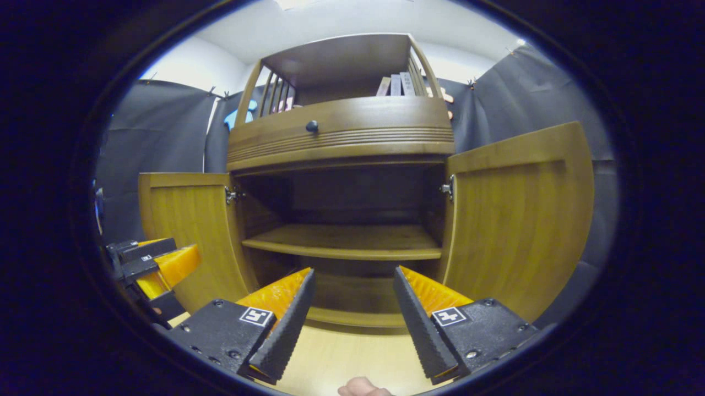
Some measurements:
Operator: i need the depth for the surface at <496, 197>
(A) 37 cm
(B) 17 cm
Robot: (B)
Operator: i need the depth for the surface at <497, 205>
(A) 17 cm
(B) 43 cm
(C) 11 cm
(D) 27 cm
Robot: (A)
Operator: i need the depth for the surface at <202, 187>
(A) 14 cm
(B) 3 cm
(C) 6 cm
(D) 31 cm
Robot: (D)
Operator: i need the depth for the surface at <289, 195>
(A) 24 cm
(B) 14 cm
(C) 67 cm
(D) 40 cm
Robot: (C)
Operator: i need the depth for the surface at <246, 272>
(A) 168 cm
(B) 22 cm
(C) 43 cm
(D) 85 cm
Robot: (C)
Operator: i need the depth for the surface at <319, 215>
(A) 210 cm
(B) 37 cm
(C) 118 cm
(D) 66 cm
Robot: (D)
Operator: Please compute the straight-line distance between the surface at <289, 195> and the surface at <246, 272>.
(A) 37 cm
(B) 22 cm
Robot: (A)
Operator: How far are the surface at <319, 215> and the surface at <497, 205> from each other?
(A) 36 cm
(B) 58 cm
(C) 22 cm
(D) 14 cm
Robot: (B)
